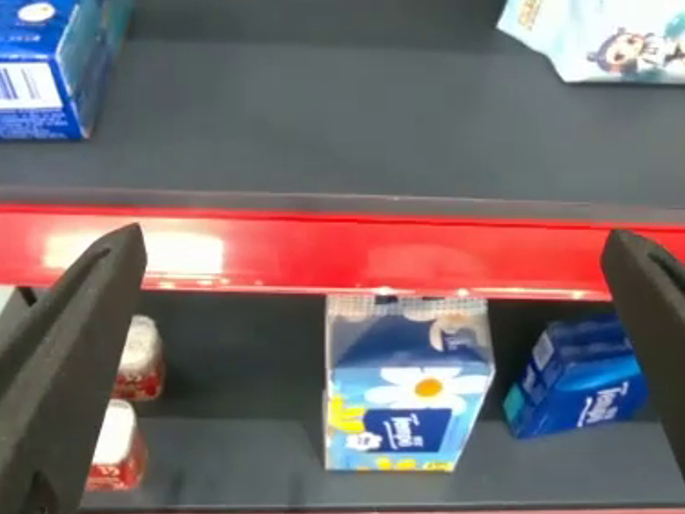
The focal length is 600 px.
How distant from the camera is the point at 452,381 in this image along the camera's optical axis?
50.6 cm

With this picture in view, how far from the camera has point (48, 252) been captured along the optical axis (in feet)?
0.92

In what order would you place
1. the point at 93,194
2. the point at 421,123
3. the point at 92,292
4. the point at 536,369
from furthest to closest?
the point at 536,369 > the point at 421,123 > the point at 93,194 > the point at 92,292

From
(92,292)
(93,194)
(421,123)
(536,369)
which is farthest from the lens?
(536,369)

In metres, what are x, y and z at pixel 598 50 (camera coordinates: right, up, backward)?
(0.148, 0.120, -0.353)

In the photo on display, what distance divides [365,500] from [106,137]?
0.46 m

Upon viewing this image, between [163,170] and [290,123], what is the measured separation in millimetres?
76

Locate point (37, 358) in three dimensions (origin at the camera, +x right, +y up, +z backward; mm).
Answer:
(-45, -15, -87)

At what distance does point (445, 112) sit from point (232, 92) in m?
0.12

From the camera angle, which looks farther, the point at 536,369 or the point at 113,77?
the point at 536,369

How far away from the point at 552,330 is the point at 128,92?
434 mm

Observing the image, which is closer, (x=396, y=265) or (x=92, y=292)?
(x=92, y=292)

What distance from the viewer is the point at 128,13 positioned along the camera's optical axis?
393mm

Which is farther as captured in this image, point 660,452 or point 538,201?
point 660,452

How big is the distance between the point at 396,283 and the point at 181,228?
0.348 feet

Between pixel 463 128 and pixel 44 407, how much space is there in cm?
29.2

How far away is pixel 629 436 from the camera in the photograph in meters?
0.68

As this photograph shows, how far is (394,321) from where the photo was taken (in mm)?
508

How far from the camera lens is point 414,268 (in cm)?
29.4

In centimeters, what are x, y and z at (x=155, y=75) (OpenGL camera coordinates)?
(-11.1, 10.7, -35.5)

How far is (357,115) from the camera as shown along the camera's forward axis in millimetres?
338

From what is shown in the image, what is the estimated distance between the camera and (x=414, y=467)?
62.8 cm

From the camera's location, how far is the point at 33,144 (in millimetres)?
305
